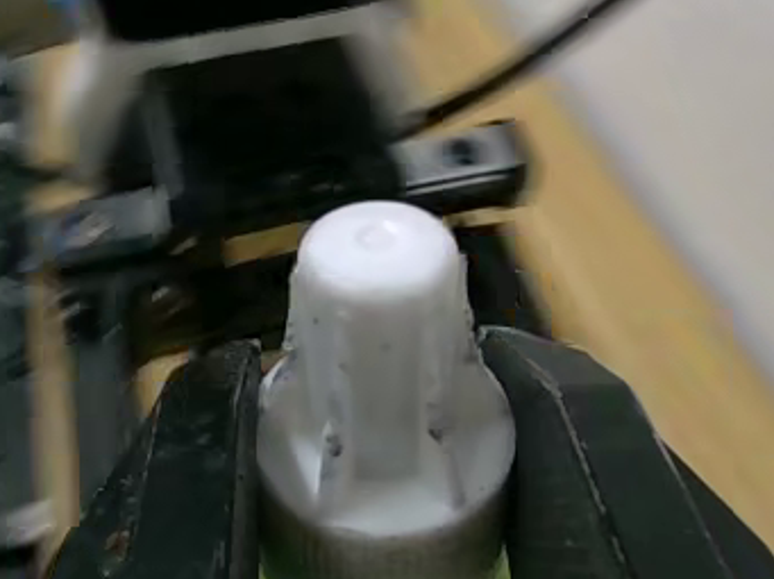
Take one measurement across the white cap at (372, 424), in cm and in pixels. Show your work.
True size ≈ 2.3 cm
Edges: (262, 424), (511, 424)
Size in pixels = 511 - 262 = 249 px
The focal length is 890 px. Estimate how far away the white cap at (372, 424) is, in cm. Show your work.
Distance from the camera = focal length · true size / size in pixels = 890 · 2.3 / 249 = 8.2 cm
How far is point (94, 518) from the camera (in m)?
0.067
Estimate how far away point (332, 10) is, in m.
0.137
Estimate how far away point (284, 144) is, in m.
0.139
